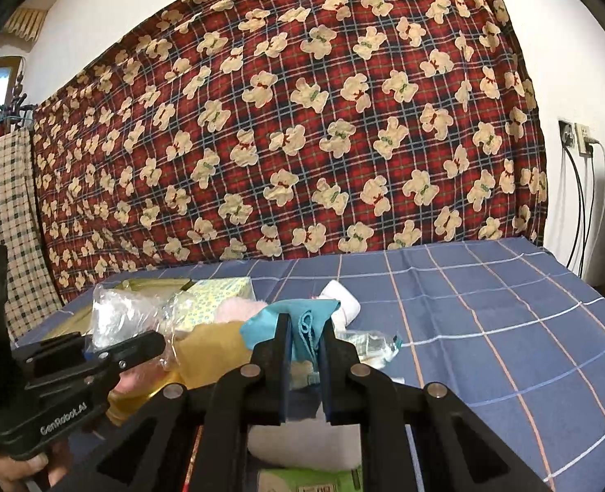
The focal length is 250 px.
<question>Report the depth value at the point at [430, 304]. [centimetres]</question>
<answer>Estimated at 29.1 cm.</answer>
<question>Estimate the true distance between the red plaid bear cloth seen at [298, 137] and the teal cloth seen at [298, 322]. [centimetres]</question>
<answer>I get 42.4 cm.</answer>
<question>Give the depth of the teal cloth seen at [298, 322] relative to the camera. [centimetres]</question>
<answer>The camera is 10.4 cm from the teal cloth seen at [298, 322].</answer>
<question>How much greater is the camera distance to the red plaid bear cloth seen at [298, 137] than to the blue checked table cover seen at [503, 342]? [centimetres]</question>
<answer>The red plaid bear cloth seen at [298, 137] is farther by 26.5 cm.</answer>
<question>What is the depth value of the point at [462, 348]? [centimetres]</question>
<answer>Roughly 20.2 cm from the viewpoint.</answer>
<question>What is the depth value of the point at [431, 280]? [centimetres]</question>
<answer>Maybe 34.9 cm.</answer>
